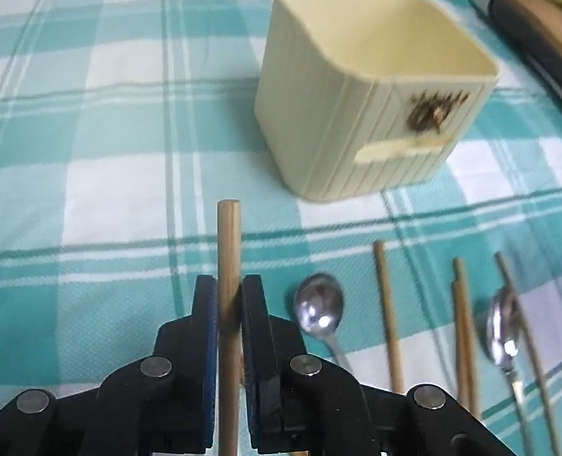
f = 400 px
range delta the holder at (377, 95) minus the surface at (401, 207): -4.2 inches.
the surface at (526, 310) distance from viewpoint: 11.7 inches.
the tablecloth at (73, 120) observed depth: 11.8 inches.
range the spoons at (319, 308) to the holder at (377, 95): 5.2 inches.
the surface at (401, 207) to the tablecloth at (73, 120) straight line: 11.3 inches.
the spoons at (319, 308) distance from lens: 9.7 inches.
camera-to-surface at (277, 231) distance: 11.3 inches.
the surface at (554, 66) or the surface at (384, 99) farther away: The surface at (554, 66).
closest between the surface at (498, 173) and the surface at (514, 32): The surface at (498, 173).
